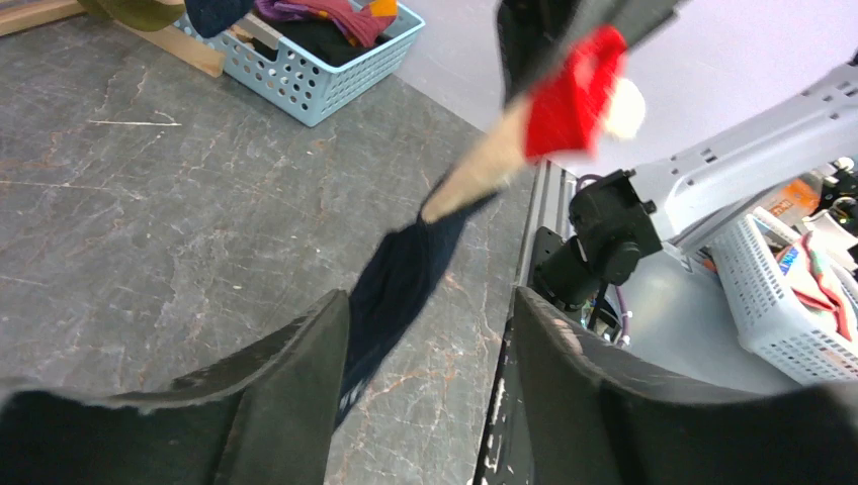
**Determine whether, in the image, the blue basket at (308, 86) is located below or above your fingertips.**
In the image, the blue basket at (308, 86) is above the fingertips.

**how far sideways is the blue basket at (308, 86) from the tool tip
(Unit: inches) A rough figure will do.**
5 inches left.

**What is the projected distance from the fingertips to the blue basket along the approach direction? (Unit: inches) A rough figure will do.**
Around 13 inches to go.

